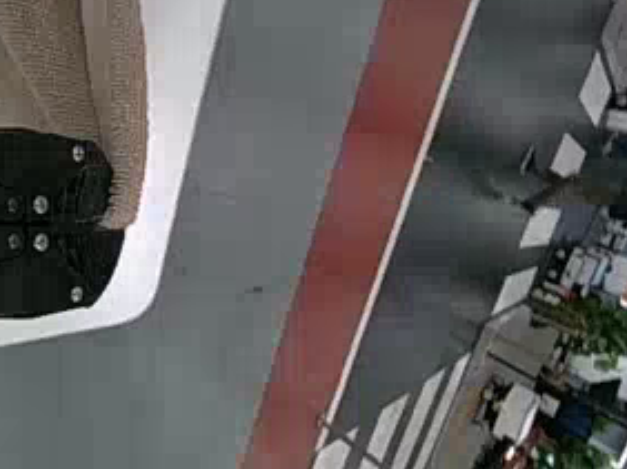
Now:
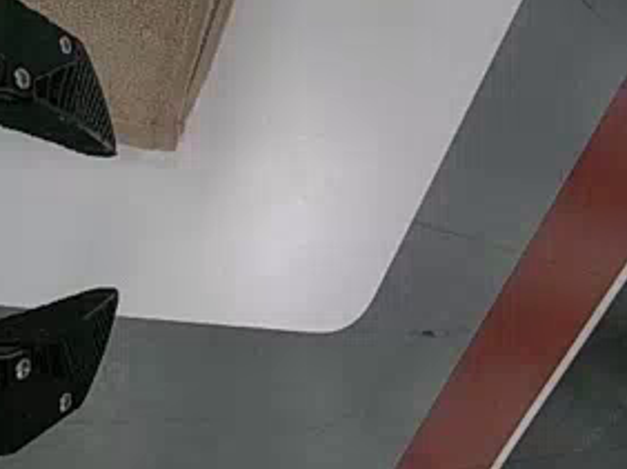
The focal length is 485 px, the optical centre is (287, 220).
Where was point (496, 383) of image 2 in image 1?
[327, 313]
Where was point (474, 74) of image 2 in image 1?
[189, 110]
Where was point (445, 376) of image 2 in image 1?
[282, 319]
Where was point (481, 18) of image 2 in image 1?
[182, 72]
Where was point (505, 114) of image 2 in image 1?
[281, 85]
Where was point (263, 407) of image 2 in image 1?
[121, 396]
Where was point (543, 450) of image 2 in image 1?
[376, 355]
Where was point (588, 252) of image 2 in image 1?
[374, 187]
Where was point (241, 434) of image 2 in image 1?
[105, 428]
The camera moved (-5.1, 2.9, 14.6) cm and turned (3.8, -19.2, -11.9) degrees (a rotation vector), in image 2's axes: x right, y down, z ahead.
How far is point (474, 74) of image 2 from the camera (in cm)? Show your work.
Match in image 1: (189, 110)
Lens distortion: small
With the camera's turn undone = (189, 110) rotated by (-3.8, 19.2, 11.9) degrees = (373, 143)
Shift in x = 373 - 474 = -101 px
Pixels from centre = 373 - 287 = 86 px
Depth = (focal length * move right - pixels from centre * move ahead) / shift = (485 * (-5.1) - 86 * 14.6) / (-101) = (-2473.5 - 1255.6) / (-101) = -3729.1 / (-101) = 36.9 cm
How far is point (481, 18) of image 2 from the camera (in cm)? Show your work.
Match in image 1: (182, 72)
Lens distortion: small
With the camera's turn undone = (182, 72) rotated by (-3.8, 19.2, 11.9) degrees = (374, 106)
Shift in x = 374 - 481 = -107 px
Pixels from centre = 374 - 287 = 87 px
Depth = (focal length * move right - pixels from centre * move ahead) / shift = (485 * (-5.1) - 87 * 14.6) / (-107) = (-2473.5 - 1270.2) / (-107) = -3743.7 / (-107) = 35.0 cm
